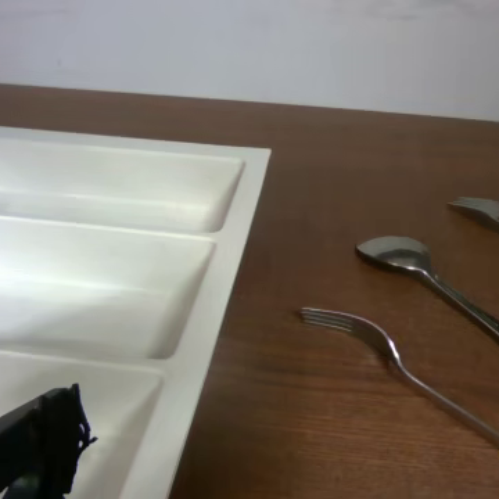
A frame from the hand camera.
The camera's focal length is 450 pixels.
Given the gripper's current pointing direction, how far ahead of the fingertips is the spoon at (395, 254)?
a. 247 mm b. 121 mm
a
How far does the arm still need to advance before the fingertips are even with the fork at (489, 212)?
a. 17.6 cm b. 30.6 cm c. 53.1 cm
b
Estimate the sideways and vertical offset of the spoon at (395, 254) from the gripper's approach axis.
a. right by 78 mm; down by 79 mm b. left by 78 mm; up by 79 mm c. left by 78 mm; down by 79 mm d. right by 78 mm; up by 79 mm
a
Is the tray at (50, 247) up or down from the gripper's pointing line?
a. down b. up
a
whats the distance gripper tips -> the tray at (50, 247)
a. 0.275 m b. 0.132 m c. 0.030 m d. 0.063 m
a
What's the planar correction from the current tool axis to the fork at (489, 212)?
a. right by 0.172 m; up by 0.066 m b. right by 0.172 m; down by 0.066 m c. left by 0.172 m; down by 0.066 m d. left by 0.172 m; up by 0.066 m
b
